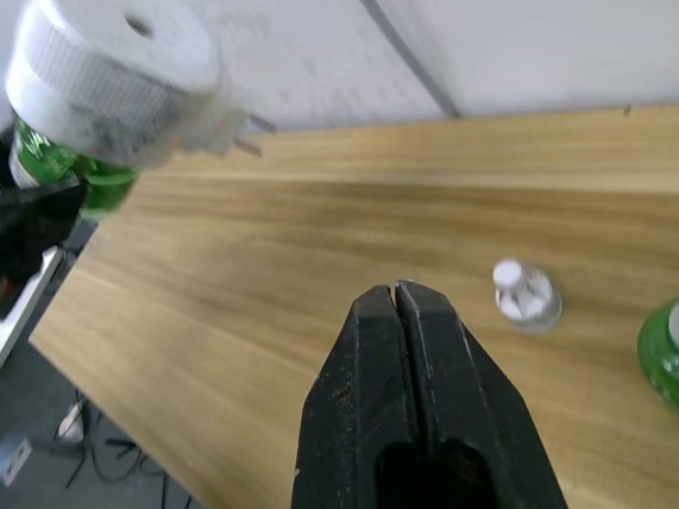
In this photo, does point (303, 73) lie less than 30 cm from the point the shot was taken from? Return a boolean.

False

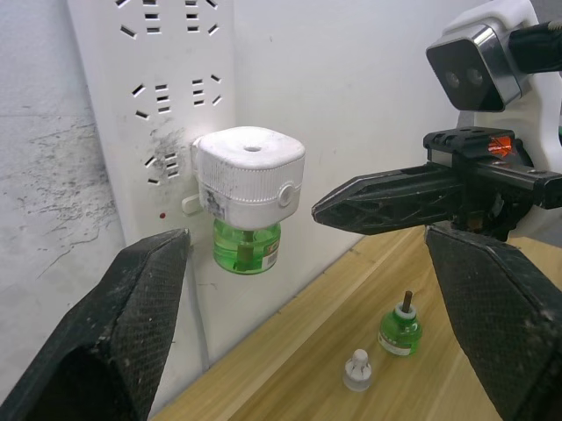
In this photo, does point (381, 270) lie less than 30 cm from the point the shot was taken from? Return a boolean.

False

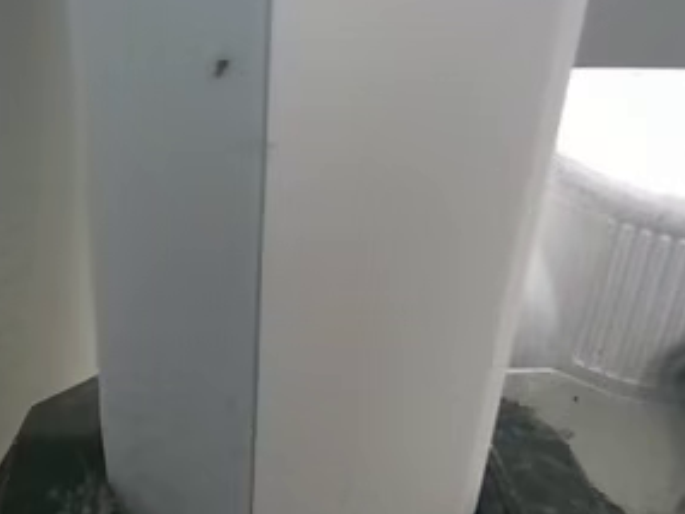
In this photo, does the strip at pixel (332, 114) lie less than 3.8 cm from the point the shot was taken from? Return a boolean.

False

